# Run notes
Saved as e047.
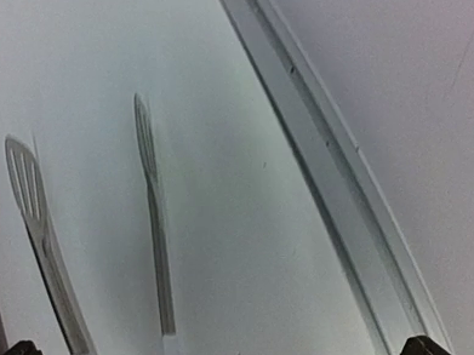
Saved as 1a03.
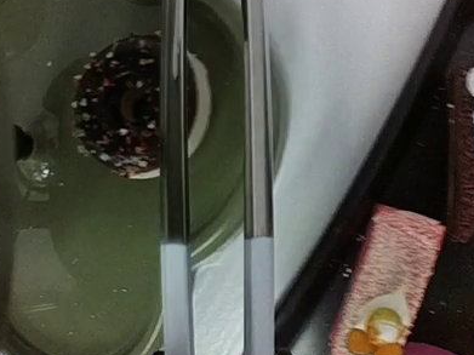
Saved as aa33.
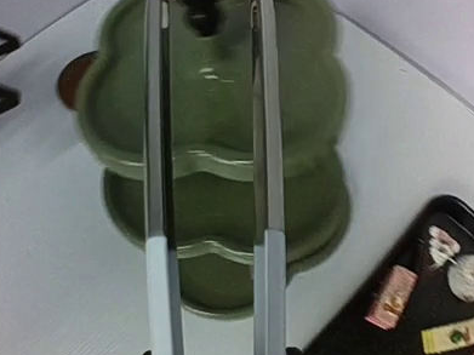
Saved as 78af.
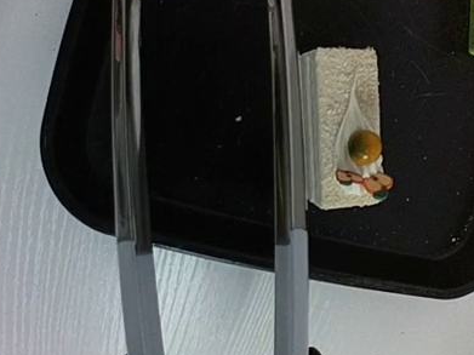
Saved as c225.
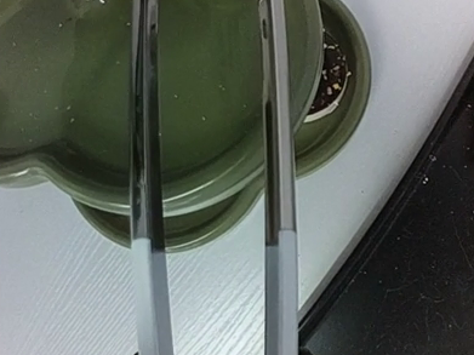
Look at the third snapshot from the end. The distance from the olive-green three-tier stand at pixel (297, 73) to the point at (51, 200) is 14.6in.
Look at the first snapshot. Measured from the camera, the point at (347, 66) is 10.3in away.
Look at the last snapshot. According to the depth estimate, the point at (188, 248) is 11.4in from the camera.
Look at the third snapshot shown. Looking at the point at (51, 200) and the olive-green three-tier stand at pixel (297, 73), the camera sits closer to the olive-green three-tier stand at pixel (297, 73).
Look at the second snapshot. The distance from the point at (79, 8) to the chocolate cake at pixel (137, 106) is 3.7in.
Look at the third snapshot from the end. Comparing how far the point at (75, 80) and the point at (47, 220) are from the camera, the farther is the point at (75, 80).
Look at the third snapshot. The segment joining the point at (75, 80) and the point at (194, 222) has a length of 14.3in.
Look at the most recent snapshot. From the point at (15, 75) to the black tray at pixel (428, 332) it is 12.4in.
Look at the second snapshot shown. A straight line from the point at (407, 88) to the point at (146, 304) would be 6.4in long.
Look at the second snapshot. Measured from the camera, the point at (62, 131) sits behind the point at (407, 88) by 2.5in.
